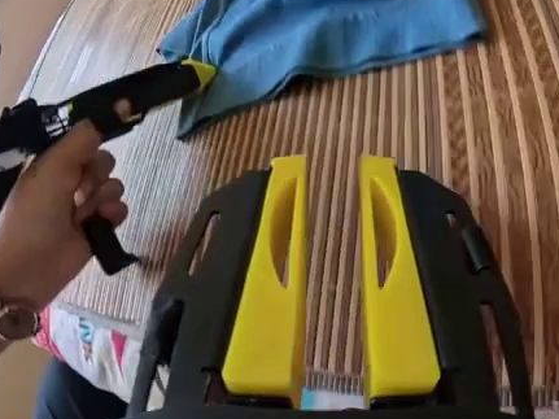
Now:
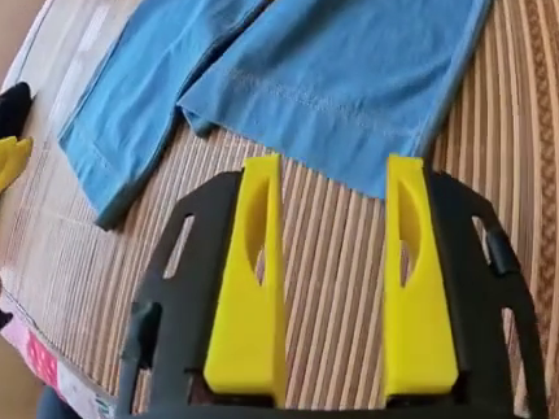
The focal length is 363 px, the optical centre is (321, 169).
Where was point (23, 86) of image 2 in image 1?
[32, 102]
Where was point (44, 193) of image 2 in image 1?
hidden
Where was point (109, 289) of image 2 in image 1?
hidden
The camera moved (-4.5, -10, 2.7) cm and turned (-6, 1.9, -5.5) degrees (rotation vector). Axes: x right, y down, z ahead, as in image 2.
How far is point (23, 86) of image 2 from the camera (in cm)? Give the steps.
Same point in image 1: (32, 102)
Lens distortion: too large to triangulate
Estimated depth ≈ 52.5 cm
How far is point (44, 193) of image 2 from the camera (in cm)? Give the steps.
Same point in image 1: hidden, so can't triangulate
Estimated depth ≈ 39.5 cm
